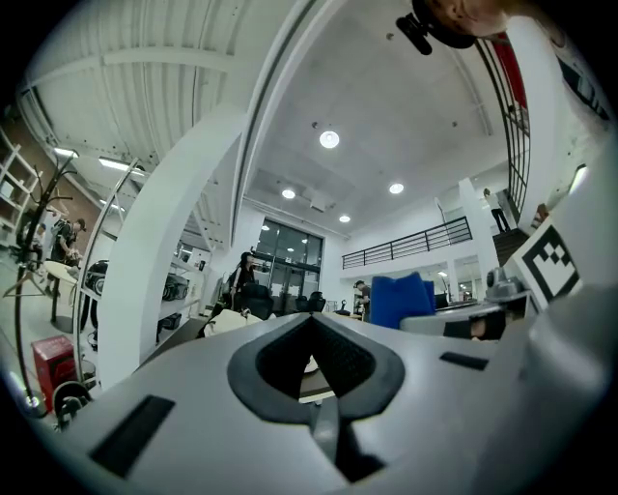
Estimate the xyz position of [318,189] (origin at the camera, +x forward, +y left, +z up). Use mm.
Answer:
(6409, -412, 2380)

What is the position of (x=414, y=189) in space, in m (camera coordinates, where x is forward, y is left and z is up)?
(5.227, -4.497, 2.227)

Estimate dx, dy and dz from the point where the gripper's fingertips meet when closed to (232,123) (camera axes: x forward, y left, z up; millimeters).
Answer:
(720, 579, 939)

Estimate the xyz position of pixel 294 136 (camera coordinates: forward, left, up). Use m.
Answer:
(4.305, 0.510, 3.577)

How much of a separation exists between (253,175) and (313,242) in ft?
14.654

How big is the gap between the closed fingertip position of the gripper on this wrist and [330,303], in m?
7.425

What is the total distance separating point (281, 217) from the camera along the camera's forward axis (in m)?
7.036

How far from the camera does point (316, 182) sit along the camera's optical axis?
6048 mm

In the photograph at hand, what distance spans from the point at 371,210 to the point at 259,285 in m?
6.694

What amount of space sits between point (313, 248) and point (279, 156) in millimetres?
4756

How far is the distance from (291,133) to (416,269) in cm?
651.2

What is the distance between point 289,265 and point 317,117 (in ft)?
19.687

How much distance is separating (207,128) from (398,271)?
20.692 feet

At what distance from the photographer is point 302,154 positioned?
4.935m

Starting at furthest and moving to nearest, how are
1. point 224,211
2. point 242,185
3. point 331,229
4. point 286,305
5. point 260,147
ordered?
point 331,229 → point 286,305 → point 260,147 → point 224,211 → point 242,185

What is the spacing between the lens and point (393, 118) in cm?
317.6

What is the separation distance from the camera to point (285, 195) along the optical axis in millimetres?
5750

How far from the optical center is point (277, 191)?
679.7 centimetres

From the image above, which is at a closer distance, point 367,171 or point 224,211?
point 224,211

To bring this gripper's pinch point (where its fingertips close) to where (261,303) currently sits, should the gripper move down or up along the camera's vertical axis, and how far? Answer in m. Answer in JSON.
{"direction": "down", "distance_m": 0.726}

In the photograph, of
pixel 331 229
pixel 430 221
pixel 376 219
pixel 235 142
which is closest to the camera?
pixel 235 142

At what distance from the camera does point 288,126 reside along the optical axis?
3964 mm

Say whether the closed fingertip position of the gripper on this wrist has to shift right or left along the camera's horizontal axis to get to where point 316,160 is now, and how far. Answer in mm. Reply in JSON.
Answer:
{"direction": "right", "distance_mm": 264}

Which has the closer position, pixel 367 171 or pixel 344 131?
pixel 344 131

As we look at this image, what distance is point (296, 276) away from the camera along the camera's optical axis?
6886mm

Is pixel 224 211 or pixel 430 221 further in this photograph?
pixel 430 221

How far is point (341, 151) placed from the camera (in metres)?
4.597
